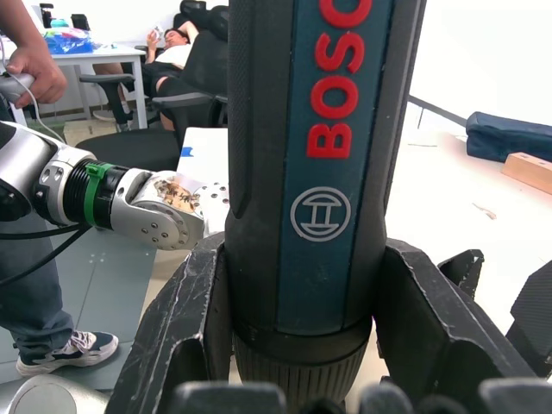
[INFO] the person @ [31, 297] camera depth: 0.780 metres.
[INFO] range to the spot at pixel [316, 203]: 0.064 metres.
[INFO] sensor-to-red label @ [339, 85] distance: 0.058 metres.
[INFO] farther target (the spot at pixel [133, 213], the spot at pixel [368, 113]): The spot at pixel [133, 213].
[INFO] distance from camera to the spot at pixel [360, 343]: 0.080 metres.
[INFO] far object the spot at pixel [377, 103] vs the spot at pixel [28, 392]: The spot at pixel [28, 392].
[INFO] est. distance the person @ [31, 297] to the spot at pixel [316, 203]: 0.946 metres.
